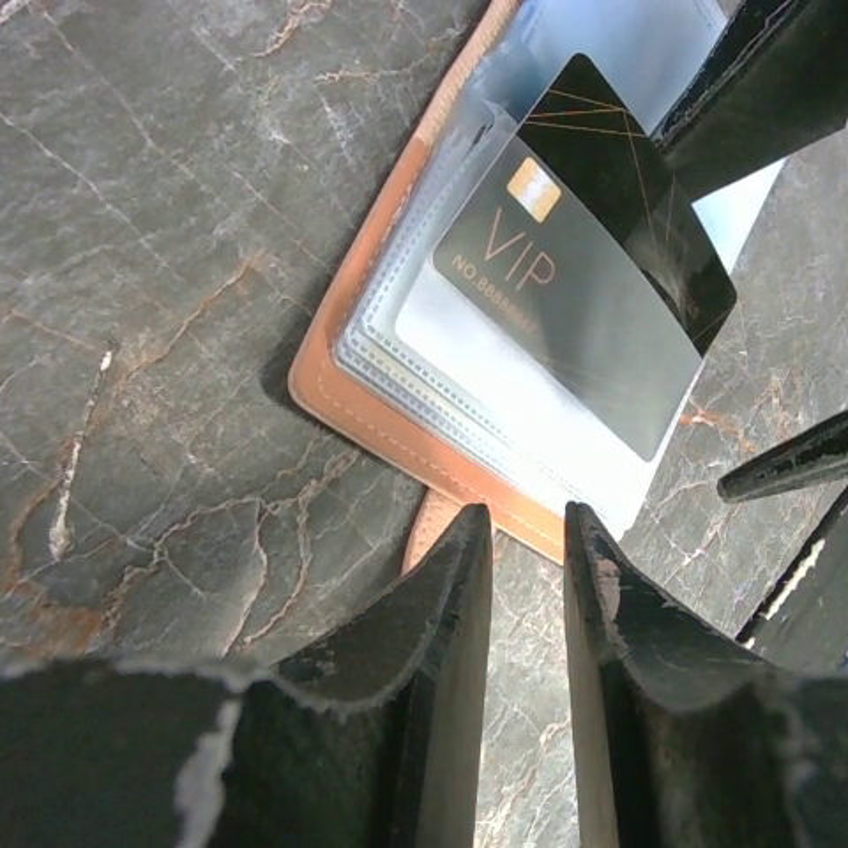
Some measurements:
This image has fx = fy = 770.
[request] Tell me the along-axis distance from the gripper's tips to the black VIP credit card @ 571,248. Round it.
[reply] 5cm
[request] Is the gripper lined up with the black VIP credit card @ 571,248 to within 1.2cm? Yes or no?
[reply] no
